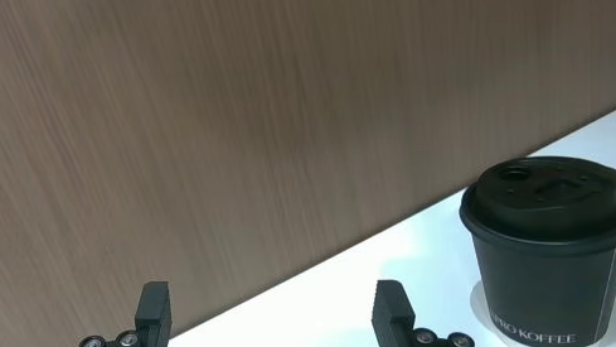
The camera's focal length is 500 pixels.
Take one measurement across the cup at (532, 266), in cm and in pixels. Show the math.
True size ≈ 12.1 cm
Edges: (507, 344), (569, 158)
Size in pixels = √((569 - 507)² + (344 - 158)²) = 196 px
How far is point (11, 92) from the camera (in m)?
0.313
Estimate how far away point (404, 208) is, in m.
0.488
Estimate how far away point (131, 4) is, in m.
0.327
